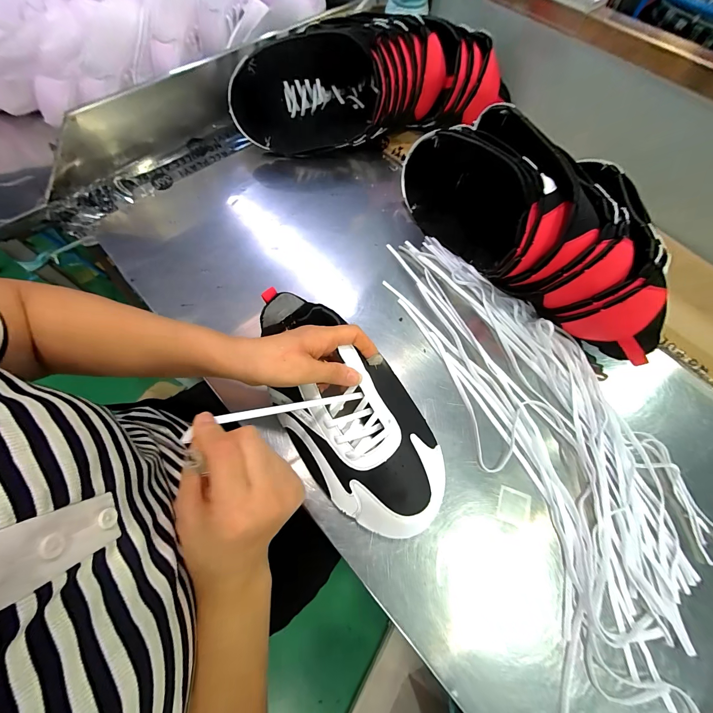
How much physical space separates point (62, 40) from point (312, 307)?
608 millimetres

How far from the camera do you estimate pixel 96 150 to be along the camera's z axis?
0.476 m

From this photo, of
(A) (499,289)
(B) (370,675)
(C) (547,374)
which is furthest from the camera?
(B) (370,675)

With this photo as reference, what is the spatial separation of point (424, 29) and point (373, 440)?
62.5 centimetres

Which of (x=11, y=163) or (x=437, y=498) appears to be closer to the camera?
(x=437, y=498)

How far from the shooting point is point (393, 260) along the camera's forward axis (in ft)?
1.578

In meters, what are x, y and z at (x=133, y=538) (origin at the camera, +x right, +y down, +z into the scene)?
(-0.139, 0.114, 0.191)

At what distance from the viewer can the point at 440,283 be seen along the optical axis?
46.7cm

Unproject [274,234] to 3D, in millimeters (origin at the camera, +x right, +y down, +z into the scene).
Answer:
(-137, -203, 510)

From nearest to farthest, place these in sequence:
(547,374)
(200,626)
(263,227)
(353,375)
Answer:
(200,626) → (353,375) → (547,374) → (263,227)

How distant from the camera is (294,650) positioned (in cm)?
92.2

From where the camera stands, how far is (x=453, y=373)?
1.330ft

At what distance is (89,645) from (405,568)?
10.19 inches

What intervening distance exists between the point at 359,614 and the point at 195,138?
129.4cm

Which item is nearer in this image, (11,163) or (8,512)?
(8,512)

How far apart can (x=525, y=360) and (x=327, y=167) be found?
0.504 meters

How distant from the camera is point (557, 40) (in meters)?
0.500

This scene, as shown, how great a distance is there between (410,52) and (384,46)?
0.051m

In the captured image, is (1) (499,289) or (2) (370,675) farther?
(2) (370,675)

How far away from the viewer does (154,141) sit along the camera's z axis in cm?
54.0

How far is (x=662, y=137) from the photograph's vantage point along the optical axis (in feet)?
1.821

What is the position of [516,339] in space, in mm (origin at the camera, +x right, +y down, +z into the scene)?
(223, -24, 427)

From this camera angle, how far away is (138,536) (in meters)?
0.194
